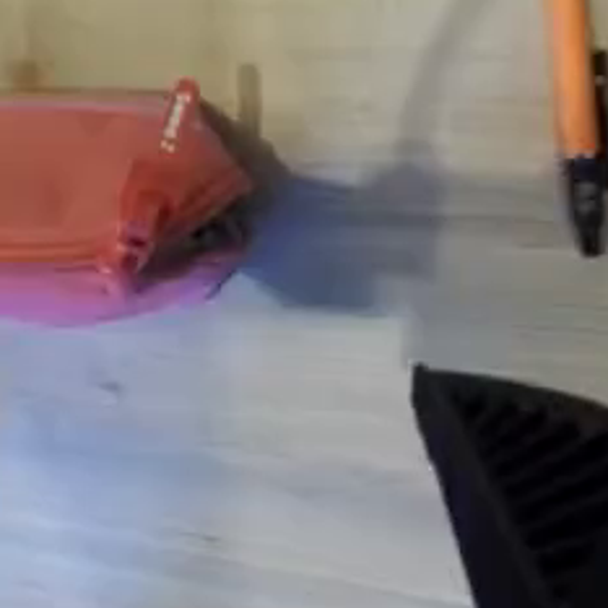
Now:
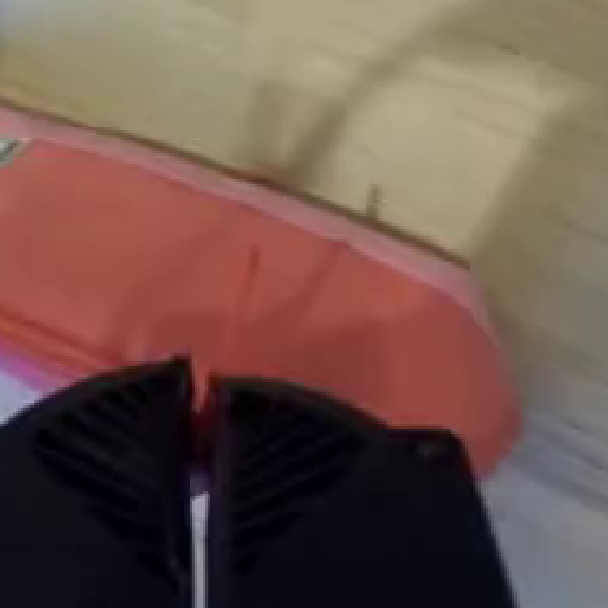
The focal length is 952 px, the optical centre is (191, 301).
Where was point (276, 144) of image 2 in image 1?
[18, 46]
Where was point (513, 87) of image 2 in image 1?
out of view
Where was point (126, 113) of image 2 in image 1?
out of view
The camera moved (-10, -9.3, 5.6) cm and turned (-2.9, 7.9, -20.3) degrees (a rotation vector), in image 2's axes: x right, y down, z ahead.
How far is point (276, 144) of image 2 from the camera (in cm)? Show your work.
Match in image 1: (18, 46)
Lens distortion: small
Corrected for the turn = (18, 46) rotated by (2.9, -7.9, 20.3) degrees = (-9, -84)
Disparity in x = -9 - 276 = -285 px
Pixels from centre = -9 - 191 = -200 px
Depth = (focal length * move right - pixels from centre * move ahead) / disparity = (952 * (-10) - (-200) * 5.6) / (-285) = (-9520 - (-1120)) / (-285) = -8400 / (-285) = 29.5 cm
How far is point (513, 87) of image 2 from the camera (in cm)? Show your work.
Match in image 1: out of view, so can't triangulate
Depth ~ 27.2 cm
